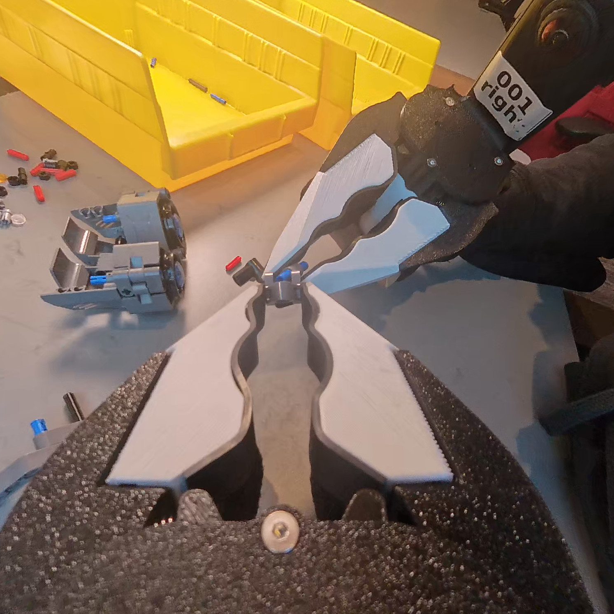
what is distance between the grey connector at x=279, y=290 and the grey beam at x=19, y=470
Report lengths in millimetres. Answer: Best guess: 131 mm.
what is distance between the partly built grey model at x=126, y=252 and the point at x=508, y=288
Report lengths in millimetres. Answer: Best guess: 328 mm.
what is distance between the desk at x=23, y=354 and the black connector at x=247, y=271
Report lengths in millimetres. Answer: Best guess: 132 mm.
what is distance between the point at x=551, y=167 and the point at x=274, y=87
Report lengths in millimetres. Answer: Best guess: 287 mm.
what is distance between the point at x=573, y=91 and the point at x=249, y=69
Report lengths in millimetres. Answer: Best guess: 339 mm.
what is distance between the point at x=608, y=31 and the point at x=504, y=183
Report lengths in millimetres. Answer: Best guess: 72 mm.
